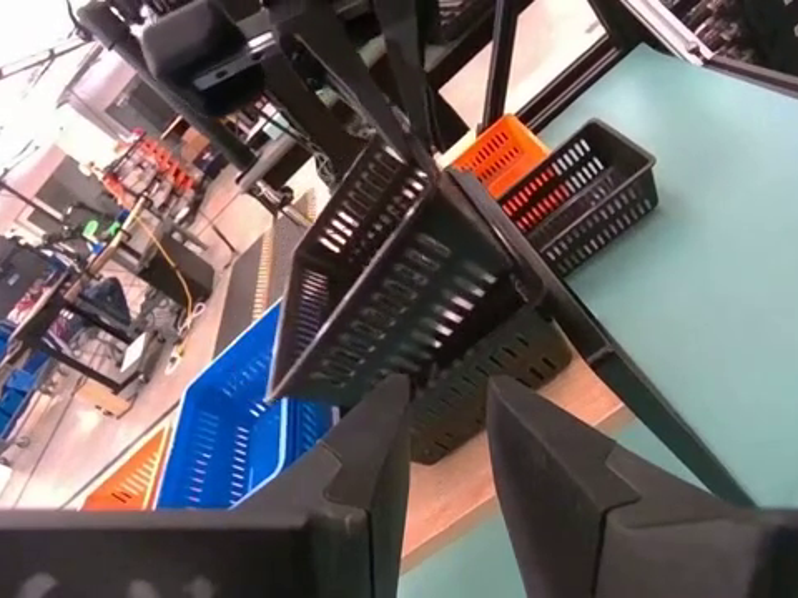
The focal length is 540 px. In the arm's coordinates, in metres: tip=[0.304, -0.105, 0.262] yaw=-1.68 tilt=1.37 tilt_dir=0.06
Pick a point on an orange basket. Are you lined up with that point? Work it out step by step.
Orange basket: at (123, 492)
Spot straight below the gripper: below the image
Gap right in the image ~ -0.352 m
Gap up in the image ~ 0.177 m
Image right, in the arm's axes = (cos(yaw), sin(yaw)) = (cos(-1.68), sin(-1.68)) = (-0.109, -0.994)
Image up, in the arm's axes = (-sin(yaw), cos(yaw)) = (0.994, -0.109)
Move = gap right * image right + gap up * image up = -0.352 * (-0.109, -0.994) + 0.177 * (0.994, -0.109) = (0.214, 0.331) m
New position = tip + move = (0.304, -0.105) + (0.214, 0.331) = (0.518, 0.226) m
Distance to move = sqrt(0.214**2 + 0.331**2) = 0.394 m
Lined up (within 0.02 m)? 0.394 >= 0.02, so no
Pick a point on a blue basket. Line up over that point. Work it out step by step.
Blue basket: at (241, 437)
Spot straight below the gripper: below the image
Gap right in the image ~ -0.235 m
Gap up in the image ~ 0.179 m
Image right, in the arm's axes = (cos(yaw), sin(yaw)) = (cos(-1.68), sin(-1.68)) = (-0.109, -0.994)
Image up, in the arm's axes = (-sin(yaw), cos(yaw)) = (0.994, -0.109)
Move = gap right * image right + gap up * image up = -0.235 * (-0.109, -0.994) + 0.179 * (0.994, -0.109) = (0.204, 0.214) m
New position = tip + move = (0.304, -0.105) + (0.204, 0.214) = (0.508, 0.109) m
Distance to move = sqrt(0.204**2 + 0.214**2) = 0.296 m
Lined up before moving (within 0.02 m)? 0.296 >= 0.02, so no
